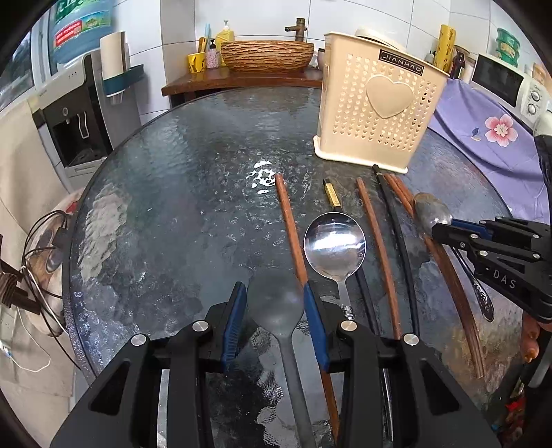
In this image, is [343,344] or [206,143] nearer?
[343,344]

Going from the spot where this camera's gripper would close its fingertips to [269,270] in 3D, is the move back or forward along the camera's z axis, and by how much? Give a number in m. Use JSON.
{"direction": "forward", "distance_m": 0.019}

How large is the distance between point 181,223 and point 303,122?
0.852 ft

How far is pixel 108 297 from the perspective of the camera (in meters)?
0.124

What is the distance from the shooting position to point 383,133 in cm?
20.3

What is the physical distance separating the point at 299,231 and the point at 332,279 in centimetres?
4.9

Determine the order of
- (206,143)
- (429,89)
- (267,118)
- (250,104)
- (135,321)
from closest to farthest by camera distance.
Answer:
(135,321) < (429,89) < (206,143) < (267,118) < (250,104)

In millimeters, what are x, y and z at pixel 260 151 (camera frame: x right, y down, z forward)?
(-19, -99, 249)

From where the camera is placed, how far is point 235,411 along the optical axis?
8.9 centimetres

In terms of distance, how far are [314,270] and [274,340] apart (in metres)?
0.057

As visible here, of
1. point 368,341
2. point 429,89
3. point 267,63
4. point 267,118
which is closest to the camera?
point 368,341

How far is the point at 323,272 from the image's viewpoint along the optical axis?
144 millimetres

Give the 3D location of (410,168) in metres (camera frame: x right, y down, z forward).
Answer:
(0.198, -0.094, 0.256)

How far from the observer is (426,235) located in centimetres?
17.1

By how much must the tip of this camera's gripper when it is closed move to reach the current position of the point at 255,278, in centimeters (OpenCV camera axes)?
(-1.4, -0.2, 1.4)

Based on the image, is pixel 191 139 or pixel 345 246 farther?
pixel 191 139

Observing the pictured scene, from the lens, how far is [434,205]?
0.160 meters

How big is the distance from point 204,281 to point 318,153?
7.69 inches

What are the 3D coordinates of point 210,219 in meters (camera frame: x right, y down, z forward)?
(-0.056, -0.011, 0.177)

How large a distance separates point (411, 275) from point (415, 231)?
0.056m

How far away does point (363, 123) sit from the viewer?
0.200 metres

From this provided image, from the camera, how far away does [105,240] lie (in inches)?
6.17

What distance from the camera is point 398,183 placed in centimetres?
21.9

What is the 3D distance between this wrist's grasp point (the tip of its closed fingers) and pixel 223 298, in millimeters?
37

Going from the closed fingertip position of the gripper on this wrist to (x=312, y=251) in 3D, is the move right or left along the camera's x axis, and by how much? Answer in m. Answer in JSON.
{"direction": "right", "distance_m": 0.026}

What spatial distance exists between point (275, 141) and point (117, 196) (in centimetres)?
21.5

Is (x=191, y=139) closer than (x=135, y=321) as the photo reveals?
No
